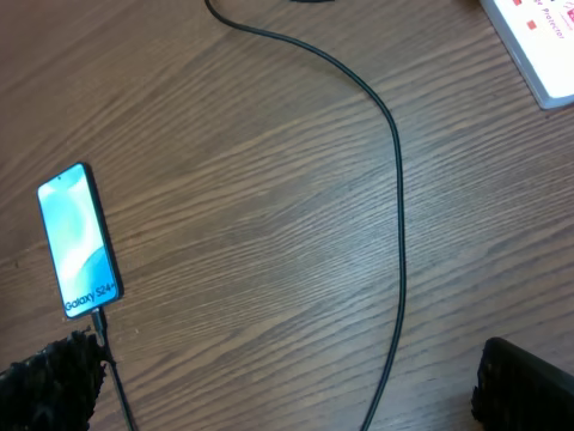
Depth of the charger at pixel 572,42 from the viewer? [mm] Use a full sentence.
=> The charger at pixel 572,42 sits 267 millimetres from the camera.
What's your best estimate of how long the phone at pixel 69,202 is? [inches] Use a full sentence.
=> Taking its longest dimension, the phone at pixel 69,202 measures about 6.1 inches.
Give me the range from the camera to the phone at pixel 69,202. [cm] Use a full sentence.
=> The z-distance from the camera to the phone at pixel 69,202 is 42.3 centimetres.
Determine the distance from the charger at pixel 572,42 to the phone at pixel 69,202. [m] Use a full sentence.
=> The 3D distance between the charger at pixel 572,42 and the phone at pixel 69,202 comes to 0.478 metres.
